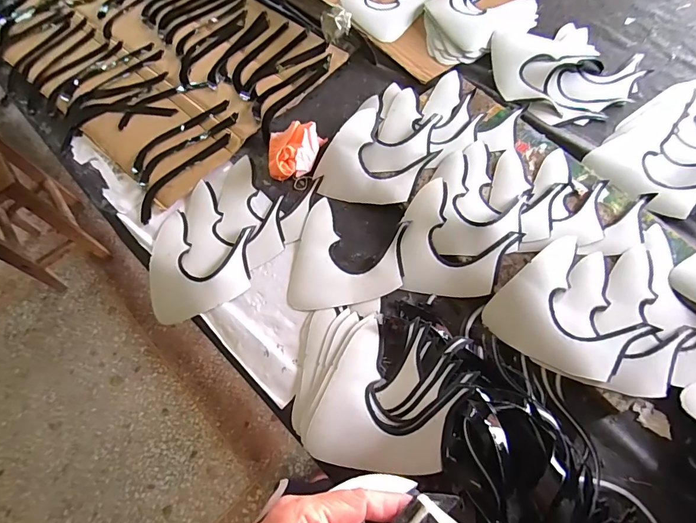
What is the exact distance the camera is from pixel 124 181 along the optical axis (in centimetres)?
75.4

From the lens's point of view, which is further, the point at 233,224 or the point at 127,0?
the point at 127,0

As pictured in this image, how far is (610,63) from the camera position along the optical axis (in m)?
0.821

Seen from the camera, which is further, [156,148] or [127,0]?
[127,0]

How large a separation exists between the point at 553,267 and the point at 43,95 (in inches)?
41.93

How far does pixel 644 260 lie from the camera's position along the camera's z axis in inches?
23.91

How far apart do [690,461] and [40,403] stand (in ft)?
5.822

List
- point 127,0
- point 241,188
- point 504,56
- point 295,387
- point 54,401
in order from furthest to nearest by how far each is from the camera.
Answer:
point 54,401 > point 127,0 > point 504,56 > point 241,188 > point 295,387

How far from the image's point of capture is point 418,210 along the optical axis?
65.9 cm

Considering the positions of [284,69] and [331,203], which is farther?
[284,69]

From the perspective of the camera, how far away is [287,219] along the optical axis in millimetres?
698

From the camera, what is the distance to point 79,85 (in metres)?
0.844

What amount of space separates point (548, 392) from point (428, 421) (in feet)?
0.571

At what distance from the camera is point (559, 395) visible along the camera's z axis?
540 millimetres

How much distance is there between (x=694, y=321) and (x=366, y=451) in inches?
19.61

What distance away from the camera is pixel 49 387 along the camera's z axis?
141.9cm

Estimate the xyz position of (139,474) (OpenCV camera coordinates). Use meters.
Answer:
(-0.673, 0.686, 1.284)

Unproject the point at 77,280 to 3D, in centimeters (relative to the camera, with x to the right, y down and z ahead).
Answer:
(-109.8, 7.9, 161.3)

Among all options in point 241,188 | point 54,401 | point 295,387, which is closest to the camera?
point 295,387

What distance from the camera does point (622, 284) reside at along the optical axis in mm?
595

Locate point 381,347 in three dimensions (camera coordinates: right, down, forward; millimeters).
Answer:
(48, 127, 588)

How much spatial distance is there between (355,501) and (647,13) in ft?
3.854

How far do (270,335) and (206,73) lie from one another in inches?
23.39
